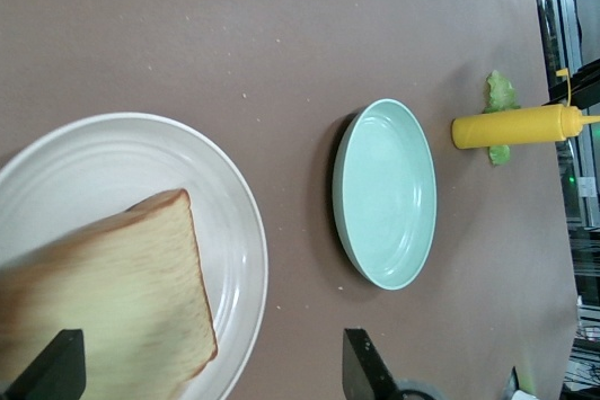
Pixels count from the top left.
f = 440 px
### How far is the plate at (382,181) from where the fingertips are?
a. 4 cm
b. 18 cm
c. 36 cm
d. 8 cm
c

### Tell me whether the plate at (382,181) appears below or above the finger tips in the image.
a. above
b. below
a

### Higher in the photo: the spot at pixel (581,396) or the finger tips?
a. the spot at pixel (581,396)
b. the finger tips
b

